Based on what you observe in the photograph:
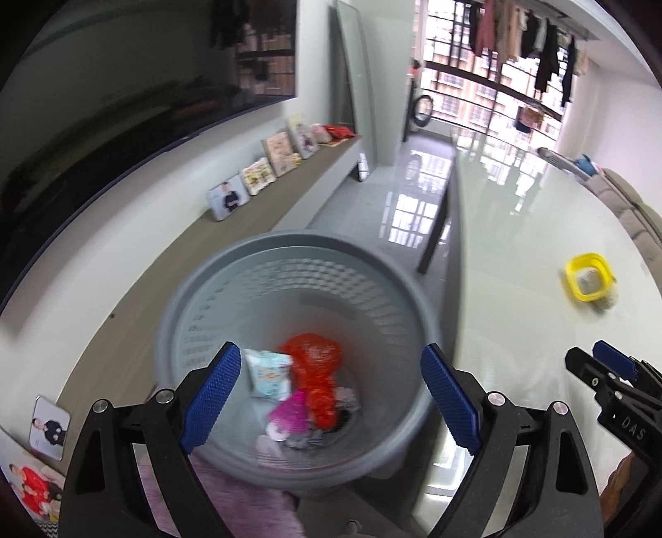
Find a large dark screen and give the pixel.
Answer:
(124, 83)

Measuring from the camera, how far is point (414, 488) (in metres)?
0.121

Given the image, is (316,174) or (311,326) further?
(316,174)

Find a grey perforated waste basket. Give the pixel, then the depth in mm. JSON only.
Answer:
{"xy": [215, 290], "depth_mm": 268}

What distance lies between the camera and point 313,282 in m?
0.334

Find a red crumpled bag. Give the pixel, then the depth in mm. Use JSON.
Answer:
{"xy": [317, 364], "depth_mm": 367}

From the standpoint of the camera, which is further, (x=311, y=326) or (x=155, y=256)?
(x=155, y=256)

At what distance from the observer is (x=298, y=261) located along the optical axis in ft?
1.020

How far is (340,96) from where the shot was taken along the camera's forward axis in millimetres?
1573

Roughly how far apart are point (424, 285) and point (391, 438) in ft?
3.690

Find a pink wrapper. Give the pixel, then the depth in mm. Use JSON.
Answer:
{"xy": [290, 414], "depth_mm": 351}

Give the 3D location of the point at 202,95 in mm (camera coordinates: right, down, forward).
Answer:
(-389, -549, 553)

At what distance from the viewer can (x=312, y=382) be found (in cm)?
36.0

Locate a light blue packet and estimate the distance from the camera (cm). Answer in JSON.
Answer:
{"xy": [269, 373], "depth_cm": 35.1}

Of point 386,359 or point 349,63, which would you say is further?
point 349,63

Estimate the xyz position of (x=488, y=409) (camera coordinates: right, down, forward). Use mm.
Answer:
(52, 43, 63)

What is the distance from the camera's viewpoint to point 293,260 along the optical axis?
0.309m

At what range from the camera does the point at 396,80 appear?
1.555 meters

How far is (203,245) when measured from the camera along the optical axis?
754 mm

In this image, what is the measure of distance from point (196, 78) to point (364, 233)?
1162 mm

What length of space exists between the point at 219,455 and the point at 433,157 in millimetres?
2977

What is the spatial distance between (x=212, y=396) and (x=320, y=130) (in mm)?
1519

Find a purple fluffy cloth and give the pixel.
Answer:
[232,497]
